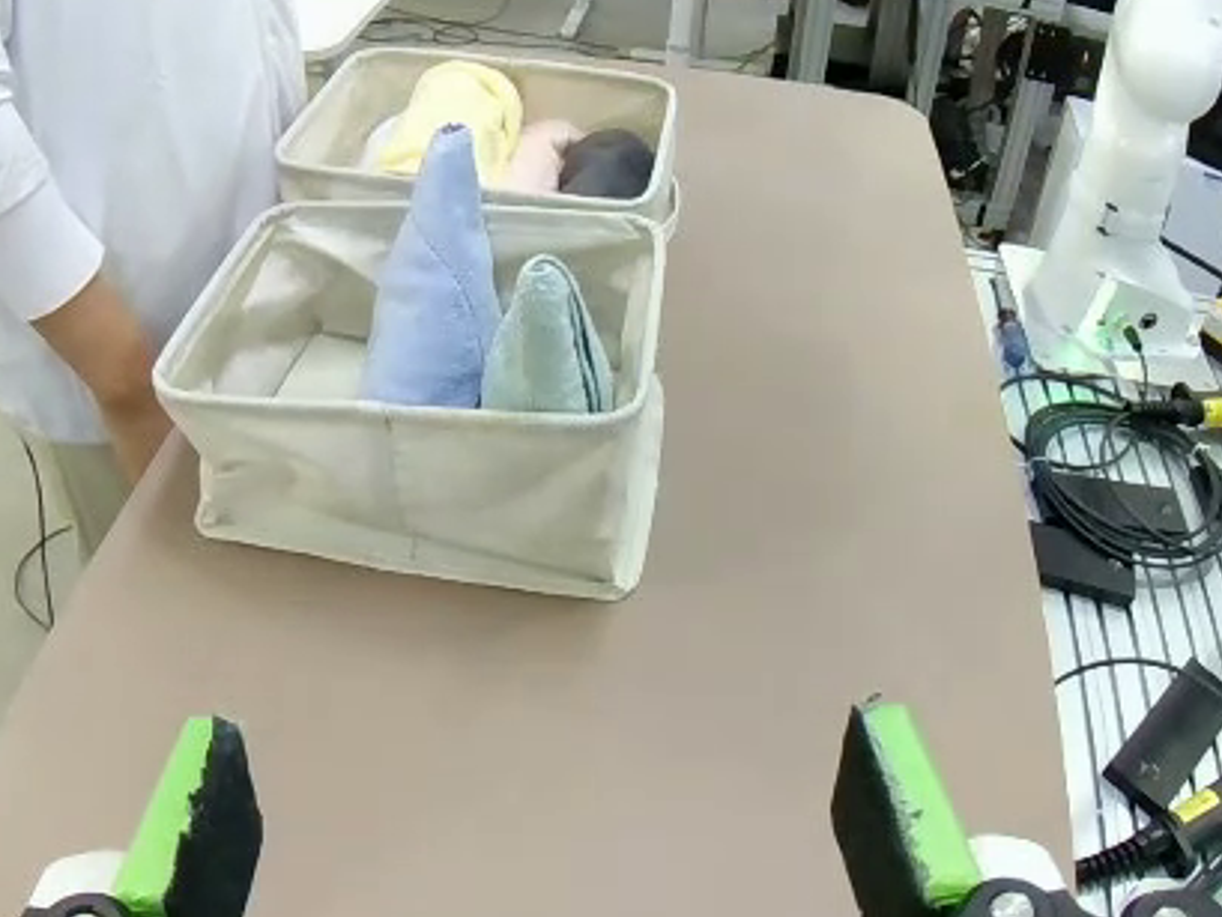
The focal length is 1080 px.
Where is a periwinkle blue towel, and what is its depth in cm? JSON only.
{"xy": [434, 327], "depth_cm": 63.4}
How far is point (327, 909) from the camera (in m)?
0.49
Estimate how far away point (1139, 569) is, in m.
0.84
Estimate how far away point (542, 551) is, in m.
0.61
